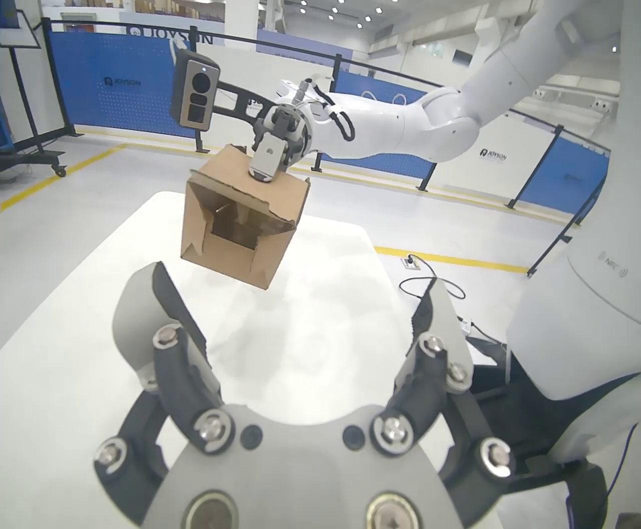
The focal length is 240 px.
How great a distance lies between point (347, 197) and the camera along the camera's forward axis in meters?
2.567

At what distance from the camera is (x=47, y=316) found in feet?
1.000

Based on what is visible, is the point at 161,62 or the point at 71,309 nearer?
the point at 71,309

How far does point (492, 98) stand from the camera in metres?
0.363

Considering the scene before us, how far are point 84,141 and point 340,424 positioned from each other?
3.852 metres

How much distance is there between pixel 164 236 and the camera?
0.496 metres

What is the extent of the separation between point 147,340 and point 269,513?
61 mm

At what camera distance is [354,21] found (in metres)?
4.722

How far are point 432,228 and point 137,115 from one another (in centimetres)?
344.9

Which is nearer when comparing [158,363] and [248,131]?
[158,363]

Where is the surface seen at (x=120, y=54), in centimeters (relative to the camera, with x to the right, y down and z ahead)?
(-189.2, -218.5, 221.2)

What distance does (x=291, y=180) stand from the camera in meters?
0.215

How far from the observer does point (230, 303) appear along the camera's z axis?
0.396 meters

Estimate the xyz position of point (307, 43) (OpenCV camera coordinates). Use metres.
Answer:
(0.013, -2.860, 2.899)

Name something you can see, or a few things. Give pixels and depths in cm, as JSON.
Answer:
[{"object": "carton", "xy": [235, 226], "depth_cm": 20.0}]

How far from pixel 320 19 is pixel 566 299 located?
6900 mm

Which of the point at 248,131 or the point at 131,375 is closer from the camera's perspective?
the point at 131,375

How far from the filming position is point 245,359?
1.069 feet
